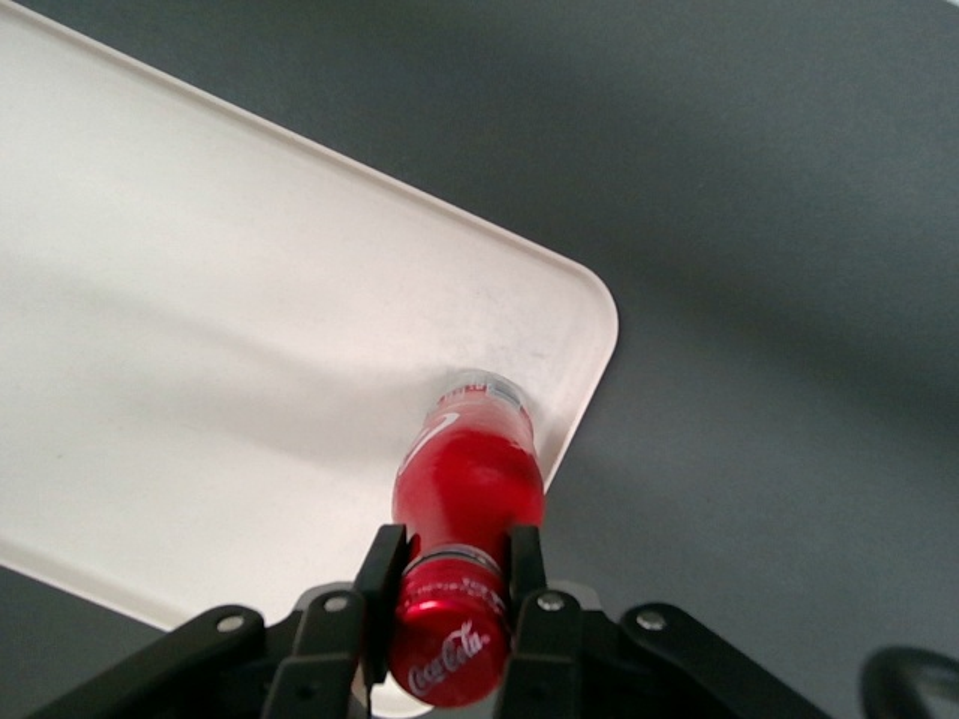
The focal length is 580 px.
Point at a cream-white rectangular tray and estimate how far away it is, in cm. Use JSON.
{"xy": [241, 313], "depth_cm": 29.4}
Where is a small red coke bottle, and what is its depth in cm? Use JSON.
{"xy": [468, 478], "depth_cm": 16.9}
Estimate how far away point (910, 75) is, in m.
0.29
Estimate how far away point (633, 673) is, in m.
0.10
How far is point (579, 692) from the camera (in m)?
0.08
